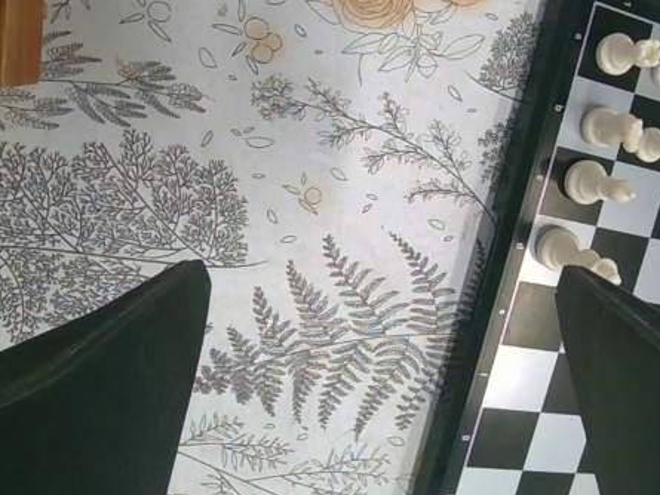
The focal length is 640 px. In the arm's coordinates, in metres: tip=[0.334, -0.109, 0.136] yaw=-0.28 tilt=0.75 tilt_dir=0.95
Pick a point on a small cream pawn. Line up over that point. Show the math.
Small cream pawn: at (589, 185)
Spot straight below the gripper: (297, 189)
Offset right in the image ≈ 0.123 m
Offset up in the image ≈ 0.001 m
Image right, in the arm's axes = (cos(yaw), sin(yaw)) = (cos(-0.28), sin(-0.28)) = (0.961, -0.276)
Image up, in the arm's axes = (-sin(yaw), cos(yaw)) = (0.276, 0.961)
Move = offset right × image right + offset up × image up = 0.123 × (0.961, -0.276) + 0.001 × (0.276, 0.961) = (0.118, -0.033) m
Target = tip + move = (0.334, -0.109) + (0.118, -0.033) = (0.452, -0.142) m
Distance to move = √(0.118² + (-0.033)²) = 0.123 m
Lined up to begin with (within 0.02 m)? 0.123 ≥ 0.02, so no
